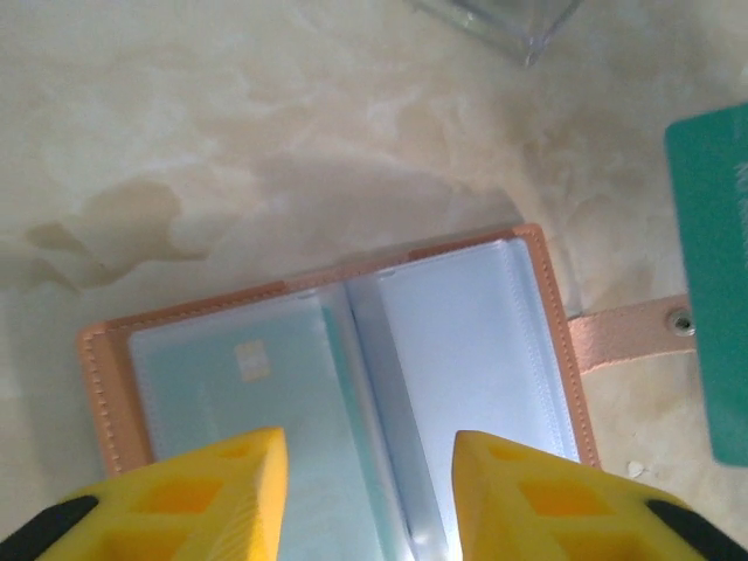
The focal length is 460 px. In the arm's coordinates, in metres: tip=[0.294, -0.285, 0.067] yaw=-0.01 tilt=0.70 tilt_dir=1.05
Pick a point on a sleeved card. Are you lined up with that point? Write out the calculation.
Sleeved card: at (234, 387)
Going straight down, the gripper lands at: (311, 419)
Offset right in the image: about -0.023 m
Offset up in the image: about 0.010 m
Image right, in the arm's axes = (cos(yaw), sin(yaw)) = (cos(-0.01), sin(-0.01)) = (1.000, -0.010)
Image up, in the arm's axes = (-sin(yaw), cos(yaw)) = (0.010, 1.000)
Move = offset right * image right + offset up * image up = -0.023 * (1.000, -0.010) + 0.010 * (0.010, 1.000) = (-0.023, 0.010) m
New position = tip + move = (0.294, -0.285) + (-0.023, 0.010) = (0.271, -0.275) m
Distance to move = sqrt((-0.023)^2 + 0.010^2) = 0.025 m
Lined up (within 0.02 m)? 0.025 >= 0.02, so no
